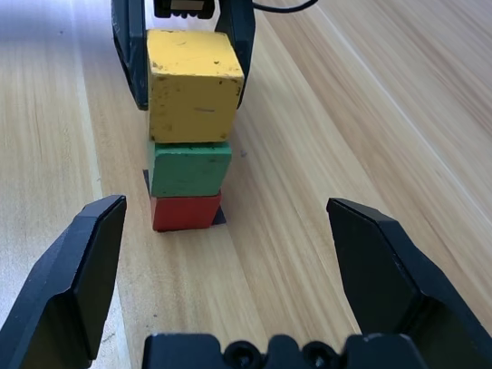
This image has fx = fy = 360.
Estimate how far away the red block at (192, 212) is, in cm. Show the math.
Real size ≈ 4.1 cm
Endpoints: (152, 214), (216, 211)
Apparent size = √((216 − 152)² + (214 − 211)²) = 64 px
Depth = focal length × real size ÷ apparent size = 360 × 4.1 ÷ 64 = 23.1 cm
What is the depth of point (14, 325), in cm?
7.0
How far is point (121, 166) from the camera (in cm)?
26.8
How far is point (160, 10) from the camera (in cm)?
20.8
